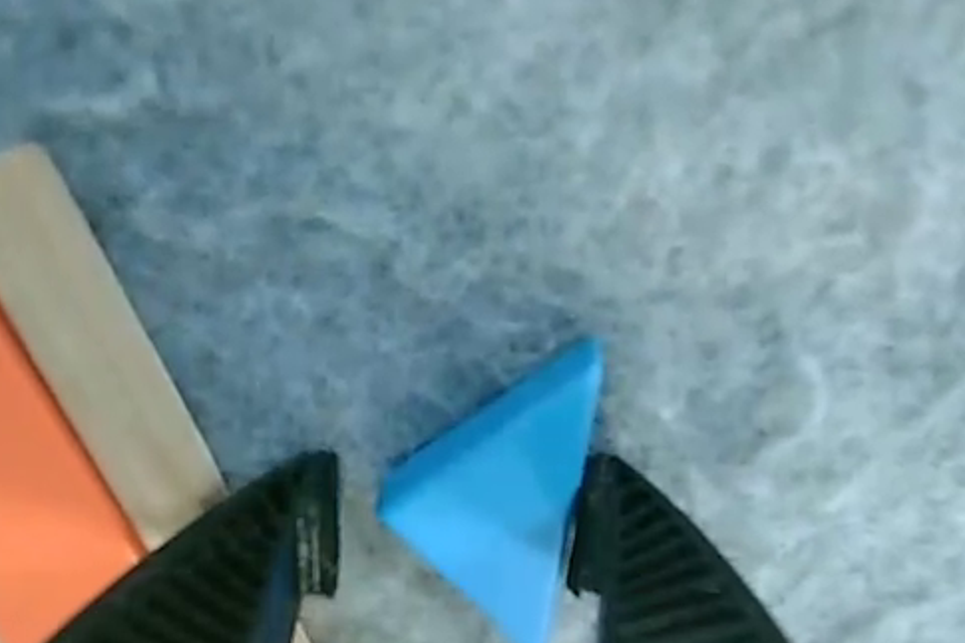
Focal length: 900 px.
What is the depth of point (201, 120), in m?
0.098
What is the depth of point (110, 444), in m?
0.108
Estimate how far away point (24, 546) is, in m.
0.113
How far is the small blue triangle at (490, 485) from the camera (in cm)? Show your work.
Physical size ≈ 2.4 cm
Edge pixels: (392, 466), (573, 502)
Size in pixels = √((573 − 392)² + (502 − 466)²) = 185 px
Depth = focal length × physical size / size in pixels = 900 × 2.4 / 185 = 11.7 cm
